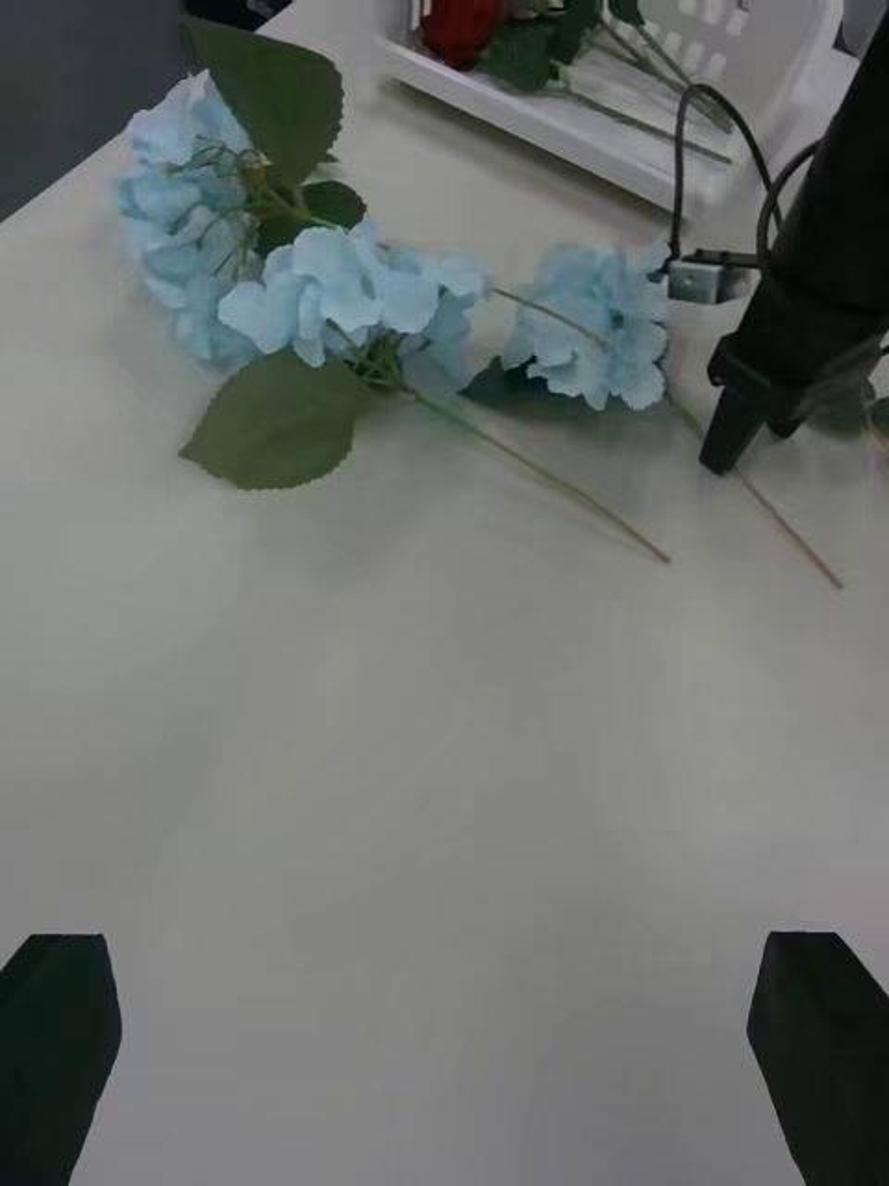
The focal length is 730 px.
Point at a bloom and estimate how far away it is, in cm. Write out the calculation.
Pixel: (458, 34)
Edge pixels: (423, 34), (491, 34)
Span in the image = 491 − 423 = 68 px
Physical span ≈ 6.1 cm
Distance from the camera = focal length × physical span ÷ span in the image = 730 × 6.1 ÷ 68 = 65.5 cm
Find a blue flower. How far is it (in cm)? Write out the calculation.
Pixel: (621, 315)
Edge pixels: (513, 327), (663, 327)
Span in the image = 663 − 513 = 150 px
Physical span ≈ 9.6 cm
Distance from the camera = focal length × physical span ÷ span in the image = 730 × 9.6 ÷ 150 = 46.7 cm
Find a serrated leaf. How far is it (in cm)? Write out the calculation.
Pixel: (276, 421)
Edge pixels: (242, 488), (315, 370)
Span in the image = √((315 − 242)² + (488 − 370)²) = 139 px
Physical span ≈ 7.7 cm
Distance from the camera = focal length × physical span ÷ span in the image = 730 × 7.7 ÷ 139 = 40.4 cm
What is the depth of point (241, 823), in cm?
32.8
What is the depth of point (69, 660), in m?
0.347
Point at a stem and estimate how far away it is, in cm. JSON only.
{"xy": [452, 417], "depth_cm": 45.9}
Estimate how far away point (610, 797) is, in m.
0.368
